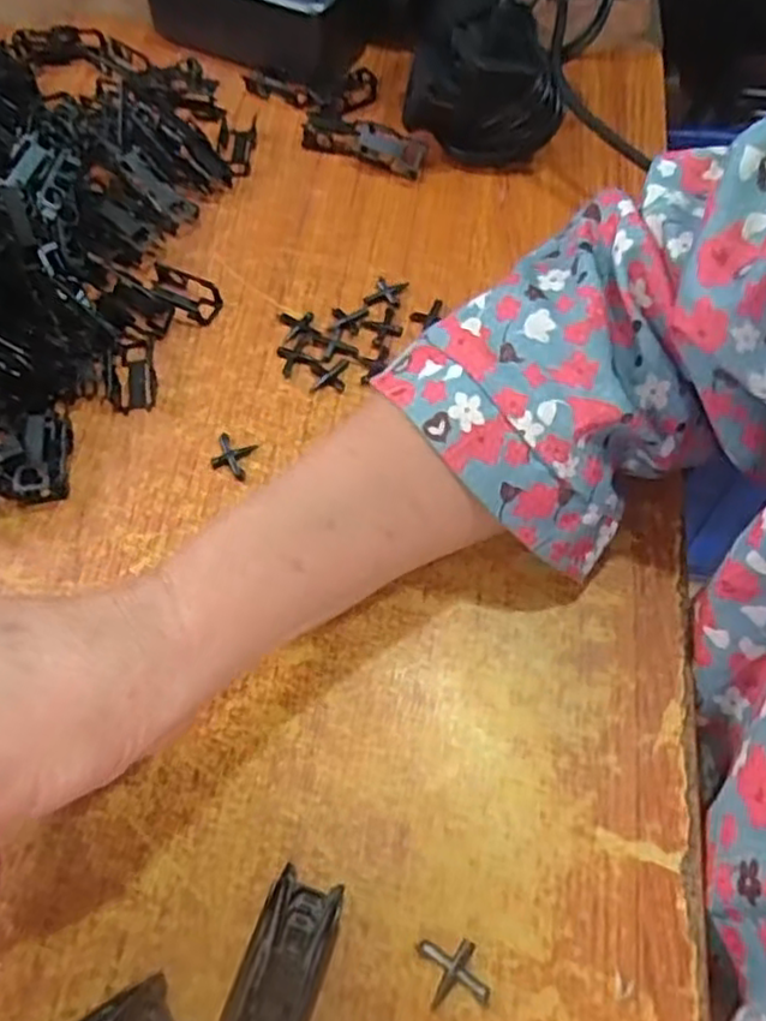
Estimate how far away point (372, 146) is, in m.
0.44
